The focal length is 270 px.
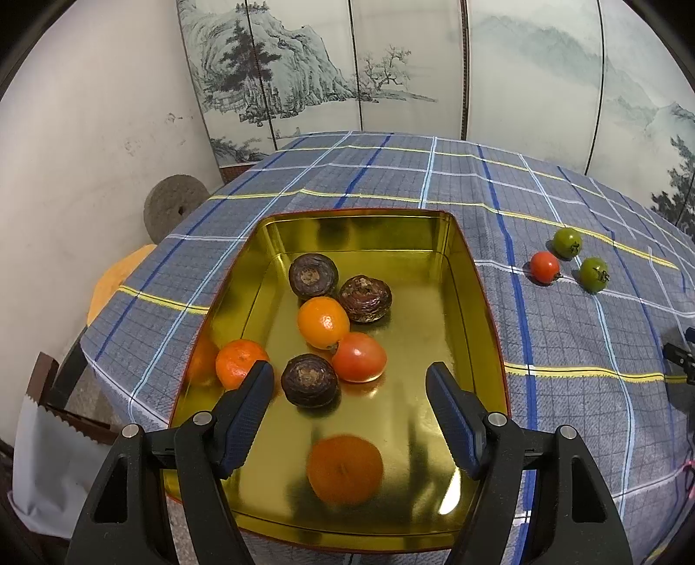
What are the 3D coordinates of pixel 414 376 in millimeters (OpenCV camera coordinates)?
(45, 55, 170)

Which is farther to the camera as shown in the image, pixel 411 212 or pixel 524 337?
pixel 411 212

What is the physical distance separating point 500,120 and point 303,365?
942 mm

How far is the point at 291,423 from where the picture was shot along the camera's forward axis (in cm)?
15.5

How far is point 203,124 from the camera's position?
1253 mm

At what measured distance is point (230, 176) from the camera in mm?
1502

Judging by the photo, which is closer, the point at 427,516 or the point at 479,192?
the point at 427,516

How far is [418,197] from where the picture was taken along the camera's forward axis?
0.32 meters

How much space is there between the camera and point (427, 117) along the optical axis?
792 mm

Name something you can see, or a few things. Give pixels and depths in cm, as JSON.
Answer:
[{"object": "red tomato", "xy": [359, 357], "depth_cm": 15.5}, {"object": "painted folding screen", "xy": [391, 65], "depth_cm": 72.2}, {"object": "gold tin tray", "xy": [471, 278], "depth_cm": 16.9}, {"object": "orange", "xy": [345, 470], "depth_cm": 10.7}, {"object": "grey stone disc", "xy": [174, 209], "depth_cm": 121.6}]

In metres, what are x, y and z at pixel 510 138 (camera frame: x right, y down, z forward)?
(0.547, -0.526, 0.668)

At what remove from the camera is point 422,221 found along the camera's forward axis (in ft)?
0.73

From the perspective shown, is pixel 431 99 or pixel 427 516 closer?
pixel 427 516

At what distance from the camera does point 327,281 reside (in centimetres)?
20.9

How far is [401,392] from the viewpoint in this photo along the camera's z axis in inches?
6.46

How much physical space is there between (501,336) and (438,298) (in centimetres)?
6.2

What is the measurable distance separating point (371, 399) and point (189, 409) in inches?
4.52

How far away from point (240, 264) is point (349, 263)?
0.327 ft
